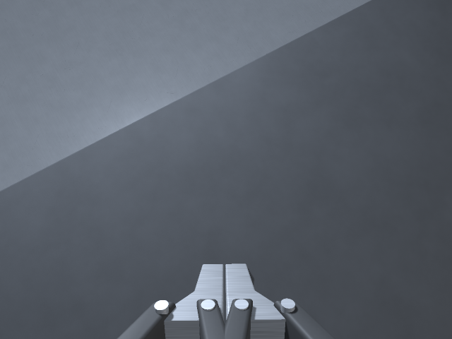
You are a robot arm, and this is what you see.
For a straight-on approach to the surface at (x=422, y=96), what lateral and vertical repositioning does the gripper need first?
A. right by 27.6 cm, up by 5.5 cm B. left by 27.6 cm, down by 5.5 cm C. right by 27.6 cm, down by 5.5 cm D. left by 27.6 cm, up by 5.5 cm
A

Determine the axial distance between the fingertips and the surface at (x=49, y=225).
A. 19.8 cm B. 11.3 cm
A

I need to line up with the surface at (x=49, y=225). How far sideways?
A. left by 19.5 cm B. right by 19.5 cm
A

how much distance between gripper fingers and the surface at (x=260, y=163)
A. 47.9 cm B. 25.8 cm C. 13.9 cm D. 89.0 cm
B

